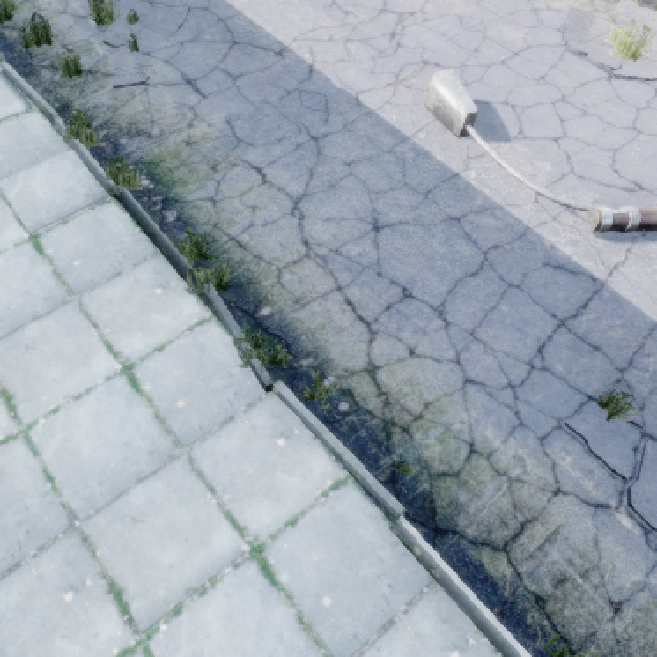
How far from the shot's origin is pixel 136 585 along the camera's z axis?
4.07m

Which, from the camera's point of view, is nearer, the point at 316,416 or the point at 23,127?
the point at 316,416

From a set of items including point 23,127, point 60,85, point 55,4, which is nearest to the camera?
point 23,127

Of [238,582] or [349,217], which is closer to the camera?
[238,582]

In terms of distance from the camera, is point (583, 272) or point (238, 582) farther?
point (583, 272)

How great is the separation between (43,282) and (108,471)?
2172 mm

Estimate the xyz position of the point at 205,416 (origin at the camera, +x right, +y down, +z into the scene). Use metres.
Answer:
(-1.11, 0.77, 4.88)

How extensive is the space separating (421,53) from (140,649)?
7975 millimetres

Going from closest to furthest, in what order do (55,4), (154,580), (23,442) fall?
(154,580)
(23,442)
(55,4)

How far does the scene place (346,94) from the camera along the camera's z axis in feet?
24.7

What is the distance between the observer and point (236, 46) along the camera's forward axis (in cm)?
791

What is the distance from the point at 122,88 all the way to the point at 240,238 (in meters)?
3.07

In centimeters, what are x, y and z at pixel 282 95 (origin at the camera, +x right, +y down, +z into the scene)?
(-64, -308, 740)

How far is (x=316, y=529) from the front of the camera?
14.7 ft

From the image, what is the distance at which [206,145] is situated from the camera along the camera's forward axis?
22.1ft

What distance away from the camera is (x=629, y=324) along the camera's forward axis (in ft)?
19.5

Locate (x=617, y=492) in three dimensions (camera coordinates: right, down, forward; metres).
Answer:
(2.34, 1.35, 4.97)

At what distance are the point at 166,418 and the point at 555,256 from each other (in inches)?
173

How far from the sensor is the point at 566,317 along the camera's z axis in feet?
19.3

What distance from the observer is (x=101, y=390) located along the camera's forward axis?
4891 millimetres

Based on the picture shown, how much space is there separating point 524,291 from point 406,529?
2.85m

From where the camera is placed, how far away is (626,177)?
23.4 ft

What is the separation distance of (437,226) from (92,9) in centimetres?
585
